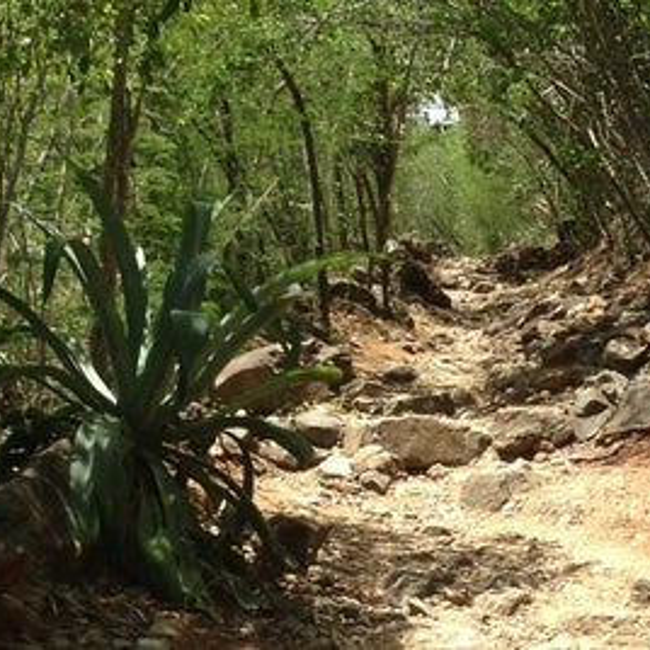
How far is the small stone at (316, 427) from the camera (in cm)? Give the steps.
Endpoints: (287, 425), (345, 425)
Actual size ~ 35.7 cm
Size in the image = 345 - 287 = 58 px
Focal length ~ 1490 px
Depth = focal length * actual size / size in the image = 1490 * 35.7 / 58 = 917.1 cm
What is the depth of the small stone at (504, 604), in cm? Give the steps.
Endpoints: (478, 609), (533, 597)
Actual size ~ 22.2 cm
Size in the image = sqrt((533 - 478)**2 + (609 - 597)**2) = 56 px
Depth = focal length * actual size / size in the image = 1490 * 22.2 / 56 = 590.7 cm
